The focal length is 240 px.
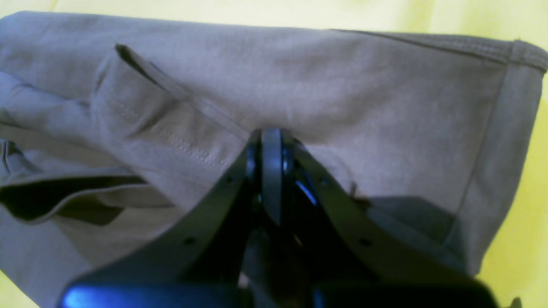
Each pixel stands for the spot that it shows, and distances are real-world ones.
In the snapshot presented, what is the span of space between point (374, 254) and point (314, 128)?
0.239ft

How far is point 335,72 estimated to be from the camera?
11.6 cm

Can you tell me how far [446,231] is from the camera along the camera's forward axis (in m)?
0.101

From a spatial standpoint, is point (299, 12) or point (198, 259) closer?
point (198, 259)

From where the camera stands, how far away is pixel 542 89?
3.87 inches

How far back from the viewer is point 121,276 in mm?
46

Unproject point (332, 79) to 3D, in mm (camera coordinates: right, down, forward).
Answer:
(29, -37, 115)

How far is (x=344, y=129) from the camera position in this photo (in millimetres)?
115

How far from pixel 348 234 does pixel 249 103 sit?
0.085 metres

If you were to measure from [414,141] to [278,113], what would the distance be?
2.56 inches

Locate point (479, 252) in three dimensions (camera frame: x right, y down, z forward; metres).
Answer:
(0.087, 0.042, 0.098)

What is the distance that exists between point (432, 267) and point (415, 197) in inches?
2.44

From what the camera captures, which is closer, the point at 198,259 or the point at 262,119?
the point at 198,259

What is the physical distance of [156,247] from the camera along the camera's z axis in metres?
0.054

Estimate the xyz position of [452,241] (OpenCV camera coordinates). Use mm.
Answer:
(76, 37, 100)

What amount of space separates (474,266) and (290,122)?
10.2 centimetres

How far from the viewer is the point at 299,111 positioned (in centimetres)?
11.7

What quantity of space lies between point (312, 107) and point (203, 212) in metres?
0.074

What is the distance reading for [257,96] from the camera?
122 mm

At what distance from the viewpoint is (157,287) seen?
1.47 inches
